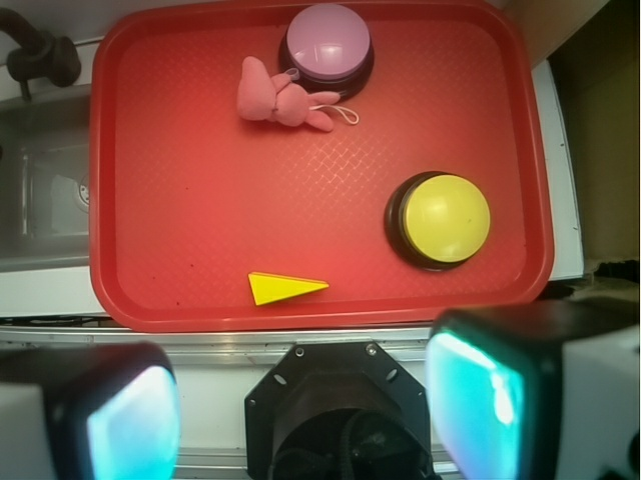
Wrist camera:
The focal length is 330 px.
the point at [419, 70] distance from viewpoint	30.6 cm.
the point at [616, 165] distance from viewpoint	27.6 cm.
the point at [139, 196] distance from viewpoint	29.3 cm.
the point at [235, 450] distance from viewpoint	27.8 cm.
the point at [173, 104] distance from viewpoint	29.9 cm.
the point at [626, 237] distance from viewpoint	27.2 cm.
